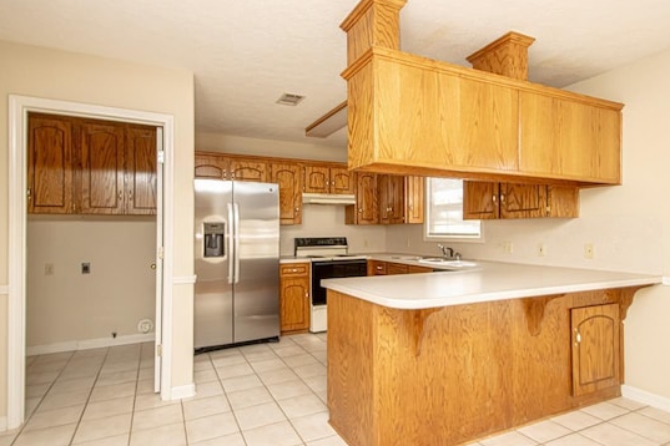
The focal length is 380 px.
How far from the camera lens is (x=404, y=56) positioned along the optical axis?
197 cm

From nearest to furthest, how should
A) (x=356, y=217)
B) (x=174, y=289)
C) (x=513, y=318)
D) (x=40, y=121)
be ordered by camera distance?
1. (x=513, y=318)
2. (x=174, y=289)
3. (x=40, y=121)
4. (x=356, y=217)

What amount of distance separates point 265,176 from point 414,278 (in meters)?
2.68

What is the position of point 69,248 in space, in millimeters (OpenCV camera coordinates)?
(-2771, 272, 3996)

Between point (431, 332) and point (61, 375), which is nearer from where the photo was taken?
point (431, 332)

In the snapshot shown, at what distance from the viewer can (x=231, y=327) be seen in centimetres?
400

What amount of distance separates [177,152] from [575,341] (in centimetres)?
313

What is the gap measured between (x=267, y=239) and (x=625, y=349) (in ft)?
11.1

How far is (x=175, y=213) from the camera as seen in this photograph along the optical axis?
284 centimetres

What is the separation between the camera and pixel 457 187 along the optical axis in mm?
4432

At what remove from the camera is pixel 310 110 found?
3879 mm

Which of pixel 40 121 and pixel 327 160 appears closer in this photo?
pixel 40 121

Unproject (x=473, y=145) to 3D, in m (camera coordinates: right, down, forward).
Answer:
(0.81, -0.45, 2.20)

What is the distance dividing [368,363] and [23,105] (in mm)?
2688

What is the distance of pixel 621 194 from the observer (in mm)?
2794

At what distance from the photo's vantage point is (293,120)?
423 centimetres

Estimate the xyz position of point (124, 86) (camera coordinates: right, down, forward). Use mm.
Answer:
(-1496, -968, 2745)

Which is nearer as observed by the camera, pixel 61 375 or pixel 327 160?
pixel 61 375

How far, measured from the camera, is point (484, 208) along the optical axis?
136 inches

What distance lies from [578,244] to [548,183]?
2.04ft

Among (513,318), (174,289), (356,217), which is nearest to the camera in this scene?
(513,318)

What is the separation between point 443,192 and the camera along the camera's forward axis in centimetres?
468

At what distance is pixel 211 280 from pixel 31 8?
2558mm
